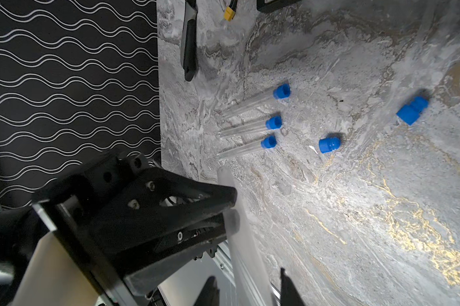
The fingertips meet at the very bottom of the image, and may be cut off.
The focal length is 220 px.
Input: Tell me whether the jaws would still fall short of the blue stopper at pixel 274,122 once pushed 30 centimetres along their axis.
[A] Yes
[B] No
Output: [B]
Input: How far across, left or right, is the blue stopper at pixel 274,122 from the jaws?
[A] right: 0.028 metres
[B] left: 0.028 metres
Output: [A]
